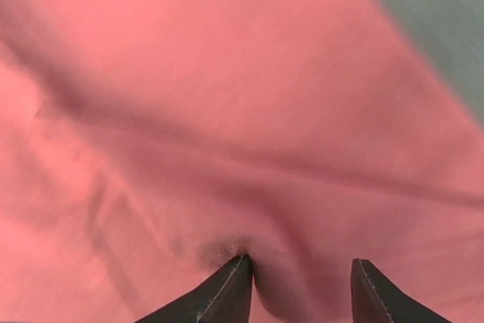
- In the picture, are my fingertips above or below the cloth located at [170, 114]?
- In the picture, the fingertips are below the cloth located at [170, 114].
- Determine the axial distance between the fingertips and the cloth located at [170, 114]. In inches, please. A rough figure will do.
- I'd say 2 inches.
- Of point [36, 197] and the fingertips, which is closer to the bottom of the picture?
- The fingertips are closer to the bottom edge than point [36, 197].
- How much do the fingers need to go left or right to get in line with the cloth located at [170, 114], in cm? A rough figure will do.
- 5 centimeters left to line up with the cloth located at [170, 114].
